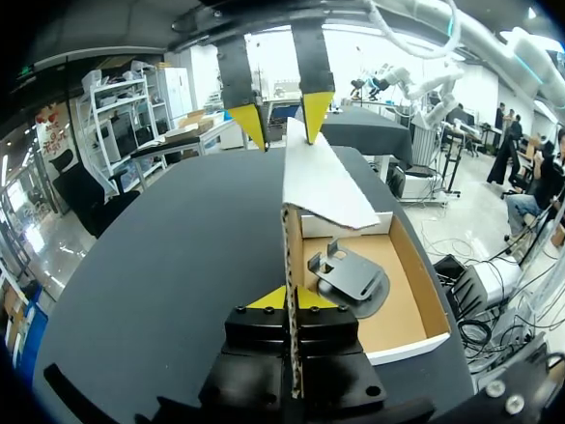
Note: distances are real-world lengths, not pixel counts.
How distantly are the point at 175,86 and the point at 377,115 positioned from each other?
358.1 centimetres

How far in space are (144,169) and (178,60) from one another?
265.3cm

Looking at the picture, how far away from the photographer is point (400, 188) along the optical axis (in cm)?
149.6

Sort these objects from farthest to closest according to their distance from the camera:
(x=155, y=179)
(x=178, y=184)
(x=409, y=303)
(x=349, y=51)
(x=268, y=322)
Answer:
(x=349, y=51) → (x=155, y=179) → (x=178, y=184) → (x=409, y=303) → (x=268, y=322)

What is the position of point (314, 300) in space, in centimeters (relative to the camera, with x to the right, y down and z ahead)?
(1.5, 4.3, 9.0)

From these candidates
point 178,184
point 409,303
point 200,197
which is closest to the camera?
point 409,303

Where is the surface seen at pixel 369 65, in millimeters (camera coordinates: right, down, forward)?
(1743, -3048, 3097)

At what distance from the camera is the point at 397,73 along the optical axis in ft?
3.083

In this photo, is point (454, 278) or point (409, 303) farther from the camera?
point (454, 278)

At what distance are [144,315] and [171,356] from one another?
82mm

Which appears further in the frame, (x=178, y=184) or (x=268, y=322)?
(x=178, y=184)

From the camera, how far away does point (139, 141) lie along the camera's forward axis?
2.453 metres

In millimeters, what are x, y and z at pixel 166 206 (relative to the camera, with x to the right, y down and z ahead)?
(-290, -16, 451)

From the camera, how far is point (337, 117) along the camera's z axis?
4.112 ft

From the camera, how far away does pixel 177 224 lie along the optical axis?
0.381 meters

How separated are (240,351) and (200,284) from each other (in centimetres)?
21.9

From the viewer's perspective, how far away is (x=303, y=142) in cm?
14.5

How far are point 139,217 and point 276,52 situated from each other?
461.3cm

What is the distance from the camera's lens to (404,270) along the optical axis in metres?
0.234

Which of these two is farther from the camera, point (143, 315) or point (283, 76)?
point (283, 76)

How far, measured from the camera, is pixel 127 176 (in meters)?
2.282

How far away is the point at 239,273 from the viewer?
0.267m

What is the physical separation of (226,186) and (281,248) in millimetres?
266
